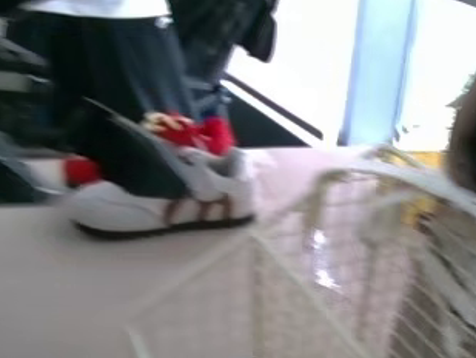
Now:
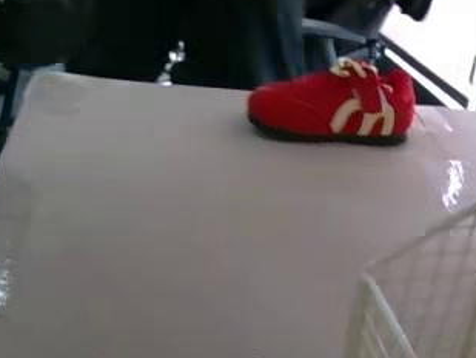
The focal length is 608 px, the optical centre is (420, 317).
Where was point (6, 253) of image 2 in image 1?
out of view
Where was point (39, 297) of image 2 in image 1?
out of view
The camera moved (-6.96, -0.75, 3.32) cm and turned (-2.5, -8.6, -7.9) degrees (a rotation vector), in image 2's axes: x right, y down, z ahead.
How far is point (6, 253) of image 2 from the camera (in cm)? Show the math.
In image 1: out of view, so can't triangulate
Depth by eye ≈ 37.8 cm
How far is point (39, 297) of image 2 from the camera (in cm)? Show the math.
In image 1: out of view, so can't triangulate
Depth by eye ≈ 35.6 cm
